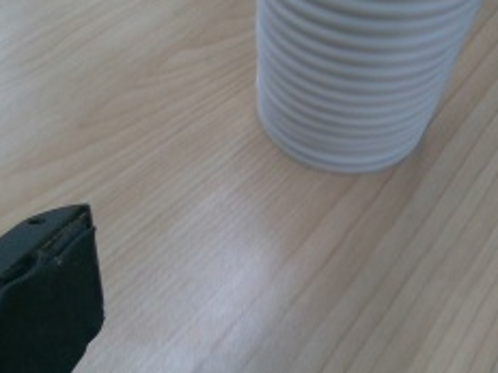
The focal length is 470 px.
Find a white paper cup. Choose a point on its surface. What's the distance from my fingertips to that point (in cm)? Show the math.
Where the fingertips would meet: pixel (320, 264), depth ≈ 11.4 cm
White paper cup: pixel (361, 33), depth ≈ 13.3 cm
Ahead = object depth − fingertip depth = 13.3 − 11.4 = 1.9 cm
Right of the fingertips ≈ 1.3 cm
Down from the fingertips ≈ -6.4 cm
Straight-line distance = √(ahead² + right² + down²) = √(1.9² + 1.3² + (-6.4)²) = 6.8 cm
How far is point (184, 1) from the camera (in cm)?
23.5
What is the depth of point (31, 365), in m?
0.069
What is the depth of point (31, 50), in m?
0.212
